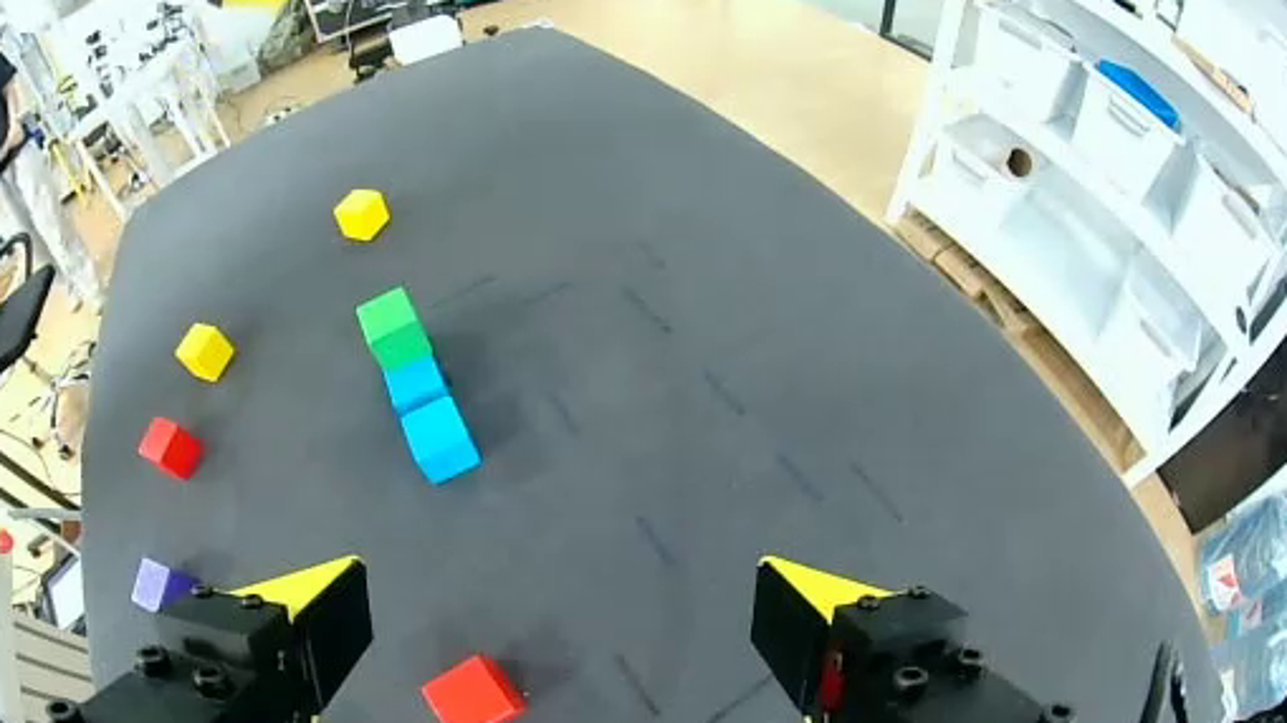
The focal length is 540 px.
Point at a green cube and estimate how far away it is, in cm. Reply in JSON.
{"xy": [393, 327], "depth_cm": 27.1}
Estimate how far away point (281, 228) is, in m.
0.438
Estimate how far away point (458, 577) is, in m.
0.251
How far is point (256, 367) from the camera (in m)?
0.342
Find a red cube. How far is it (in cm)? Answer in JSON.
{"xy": [471, 698], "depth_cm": 19.0}
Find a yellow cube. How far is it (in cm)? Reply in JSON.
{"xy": [206, 347], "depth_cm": 32.4}
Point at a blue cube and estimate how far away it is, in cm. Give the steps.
Position in the image: (438, 436)
Edge pixels: (422, 406), (456, 474)
Apparent span = sqrt((456 - 422)^2 + (474 - 406)^2) = 76 px
Physical span: about 4.0 cm
Distance from the camera = focal length * physical span / apparent span = 540 * 4.0 / 76 = 28.4 cm
